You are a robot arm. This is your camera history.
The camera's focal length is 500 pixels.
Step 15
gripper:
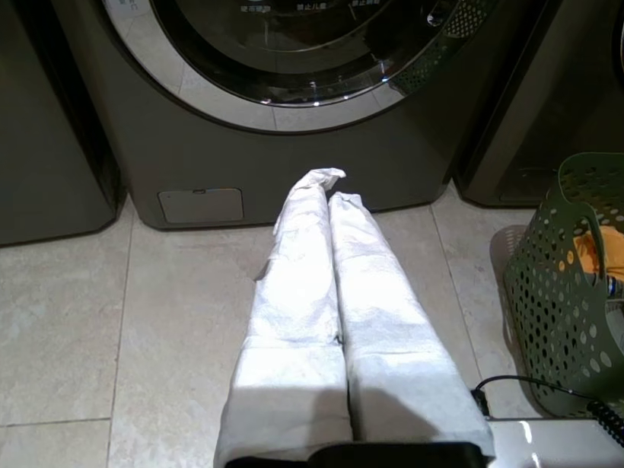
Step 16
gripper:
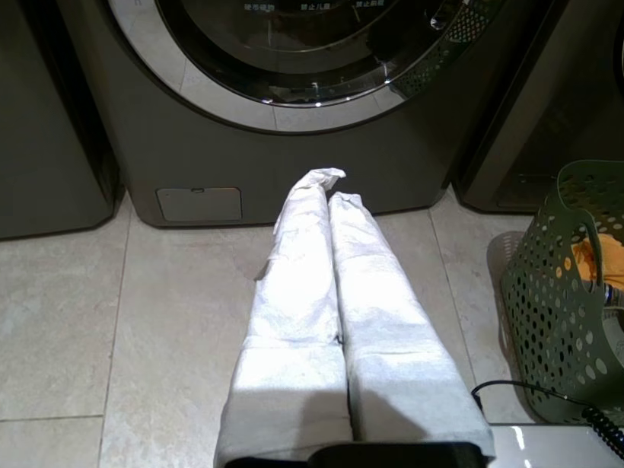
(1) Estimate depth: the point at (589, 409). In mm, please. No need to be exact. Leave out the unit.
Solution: 655
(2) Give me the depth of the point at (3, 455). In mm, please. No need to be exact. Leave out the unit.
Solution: 797
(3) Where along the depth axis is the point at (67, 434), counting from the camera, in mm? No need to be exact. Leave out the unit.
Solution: 824
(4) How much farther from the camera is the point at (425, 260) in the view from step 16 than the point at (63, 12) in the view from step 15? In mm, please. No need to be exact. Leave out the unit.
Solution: 448
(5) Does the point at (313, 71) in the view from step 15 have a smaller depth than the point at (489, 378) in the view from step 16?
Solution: Yes.
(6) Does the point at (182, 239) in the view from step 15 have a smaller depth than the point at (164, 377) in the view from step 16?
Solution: No.
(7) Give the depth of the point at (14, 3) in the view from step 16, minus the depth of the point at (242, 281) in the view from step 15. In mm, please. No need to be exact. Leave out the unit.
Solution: -405
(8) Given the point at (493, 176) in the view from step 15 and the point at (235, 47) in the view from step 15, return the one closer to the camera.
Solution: point at (235, 47) in the view from step 15
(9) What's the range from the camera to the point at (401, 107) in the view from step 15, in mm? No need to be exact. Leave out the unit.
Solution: 838
